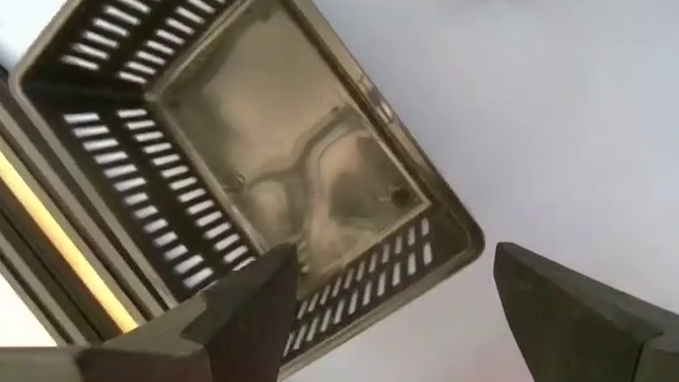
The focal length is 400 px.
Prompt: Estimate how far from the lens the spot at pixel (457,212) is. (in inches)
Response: 4.6 in

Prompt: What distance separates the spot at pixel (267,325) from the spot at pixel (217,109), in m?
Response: 0.135 m

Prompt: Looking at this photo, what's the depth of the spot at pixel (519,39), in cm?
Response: 15.3 cm

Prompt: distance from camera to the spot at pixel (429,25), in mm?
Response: 161 mm

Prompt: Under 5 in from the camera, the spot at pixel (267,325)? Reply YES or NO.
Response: YES

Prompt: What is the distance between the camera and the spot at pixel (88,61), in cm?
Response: 15.8 cm

